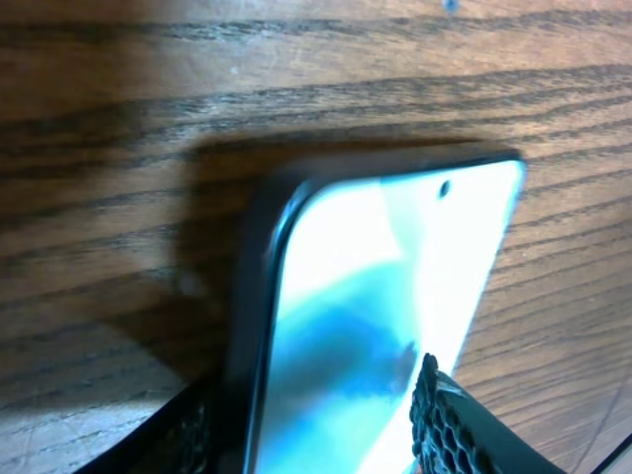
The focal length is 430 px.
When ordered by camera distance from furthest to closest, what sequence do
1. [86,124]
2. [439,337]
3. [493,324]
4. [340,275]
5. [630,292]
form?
[630,292] > [493,324] > [439,337] > [340,275] > [86,124]

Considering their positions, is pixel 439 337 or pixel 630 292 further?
pixel 630 292

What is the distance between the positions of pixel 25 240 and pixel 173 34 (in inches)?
1.52

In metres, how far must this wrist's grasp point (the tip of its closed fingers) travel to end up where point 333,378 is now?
0.004

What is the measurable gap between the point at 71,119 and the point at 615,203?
0.499ft

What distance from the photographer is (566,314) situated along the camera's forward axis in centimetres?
15.4

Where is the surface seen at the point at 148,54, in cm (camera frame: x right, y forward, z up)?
(-2.4, 6.3, 2.7)

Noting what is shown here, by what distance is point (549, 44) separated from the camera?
9.4 cm

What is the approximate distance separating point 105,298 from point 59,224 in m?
0.016

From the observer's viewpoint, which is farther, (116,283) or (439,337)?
(439,337)

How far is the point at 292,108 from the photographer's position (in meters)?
0.076

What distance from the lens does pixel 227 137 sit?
7.3 centimetres

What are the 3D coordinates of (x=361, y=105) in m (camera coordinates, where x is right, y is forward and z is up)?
(0.009, 0.081, 0.025)

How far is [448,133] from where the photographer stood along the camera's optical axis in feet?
0.304

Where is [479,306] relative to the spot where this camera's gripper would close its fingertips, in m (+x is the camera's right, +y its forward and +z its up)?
(0.047, 0.032, 0.013)

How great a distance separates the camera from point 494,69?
90mm

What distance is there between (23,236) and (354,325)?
0.207ft

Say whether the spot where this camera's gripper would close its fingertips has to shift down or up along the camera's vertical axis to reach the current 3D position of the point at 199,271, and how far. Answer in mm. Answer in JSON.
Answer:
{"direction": "up", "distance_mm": 27}

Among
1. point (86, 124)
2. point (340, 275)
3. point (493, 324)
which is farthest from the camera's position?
point (493, 324)

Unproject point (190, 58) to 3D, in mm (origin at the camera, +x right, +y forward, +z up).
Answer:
(-19, 65, 27)

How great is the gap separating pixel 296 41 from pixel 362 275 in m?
0.046

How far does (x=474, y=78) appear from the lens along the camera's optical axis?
0.293 ft

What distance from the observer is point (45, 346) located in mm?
76

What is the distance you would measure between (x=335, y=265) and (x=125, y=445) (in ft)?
0.149

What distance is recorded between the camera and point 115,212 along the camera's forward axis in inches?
2.79

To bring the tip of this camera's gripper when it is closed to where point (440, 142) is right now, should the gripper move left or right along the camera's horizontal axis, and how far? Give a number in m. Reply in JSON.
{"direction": "right", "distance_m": 0.025}

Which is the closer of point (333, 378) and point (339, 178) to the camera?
point (339, 178)
